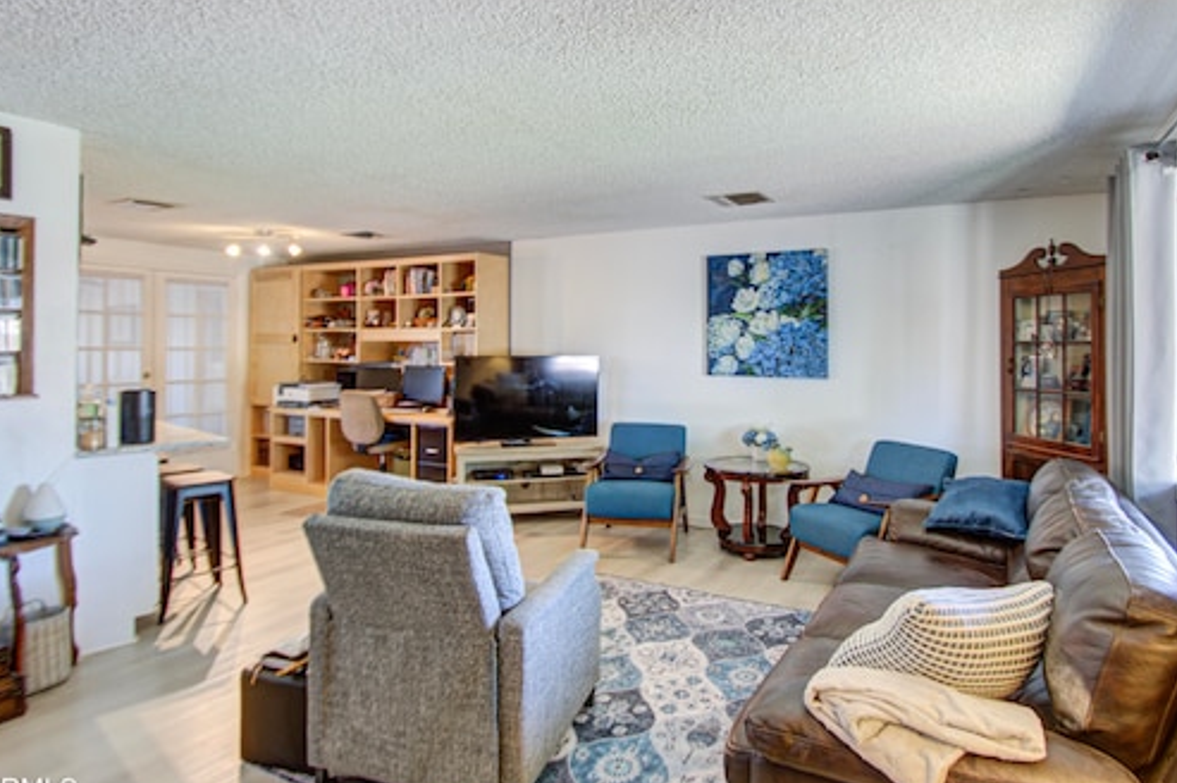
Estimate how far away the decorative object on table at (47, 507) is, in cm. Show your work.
Opposite edges: (45, 481), (45, 533)
True span: about 20.7 cm
Apparent span = 533 - 481 = 52 px
Focal length: about 700 px
Depth = focal length * true span / apparent span = 700 * 20.7 / 52 = 278.7 cm
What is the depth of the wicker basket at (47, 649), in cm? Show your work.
Opposite edges: (40, 602), (40, 692)
True span: about 35.7 cm
Apparent span = 692 - 602 = 90 px
Depth = focal length * true span / apparent span = 700 * 35.7 / 90 = 277.7 cm
